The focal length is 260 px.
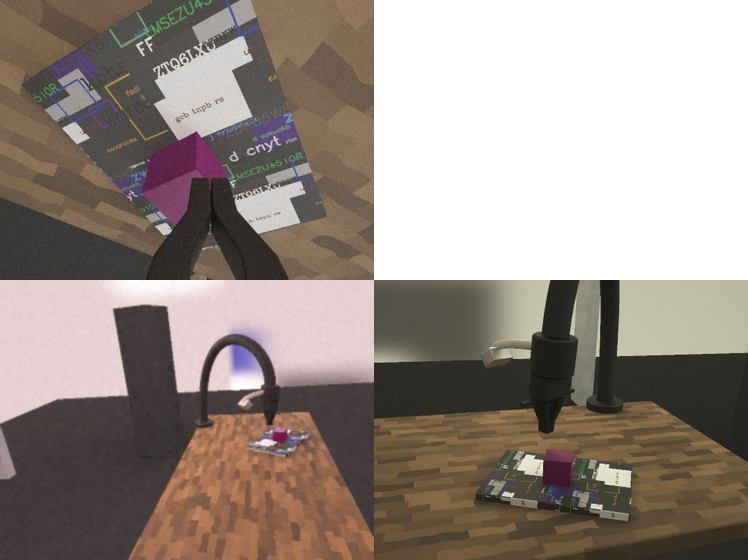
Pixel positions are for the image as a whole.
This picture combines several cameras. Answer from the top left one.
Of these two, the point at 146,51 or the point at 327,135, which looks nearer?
the point at 146,51

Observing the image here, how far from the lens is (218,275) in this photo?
33.1cm

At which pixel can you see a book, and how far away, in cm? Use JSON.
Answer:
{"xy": [180, 96], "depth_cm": 17.4}

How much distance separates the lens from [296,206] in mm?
233

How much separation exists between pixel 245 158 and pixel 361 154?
96mm

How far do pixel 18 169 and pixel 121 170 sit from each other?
0.336 feet

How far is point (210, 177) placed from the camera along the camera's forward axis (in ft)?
0.56

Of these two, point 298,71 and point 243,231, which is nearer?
point 243,231

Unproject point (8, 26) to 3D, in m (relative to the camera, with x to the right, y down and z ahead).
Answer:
(-0.113, -0.072, 0.165)

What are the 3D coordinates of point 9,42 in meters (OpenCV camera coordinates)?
(-0.117, -0.064, 0.170)

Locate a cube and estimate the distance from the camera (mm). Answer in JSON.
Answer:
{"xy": [178, 174], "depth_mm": 162}

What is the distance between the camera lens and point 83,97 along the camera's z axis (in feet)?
0.58

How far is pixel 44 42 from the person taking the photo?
170mm

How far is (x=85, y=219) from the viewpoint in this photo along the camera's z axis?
0.28 metres

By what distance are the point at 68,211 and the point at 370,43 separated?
292mm

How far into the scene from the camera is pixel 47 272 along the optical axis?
206.6 cm

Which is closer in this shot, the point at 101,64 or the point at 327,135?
the point at 101,64

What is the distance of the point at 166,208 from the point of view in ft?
0.58

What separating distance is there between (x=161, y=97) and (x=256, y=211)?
14.0 cm
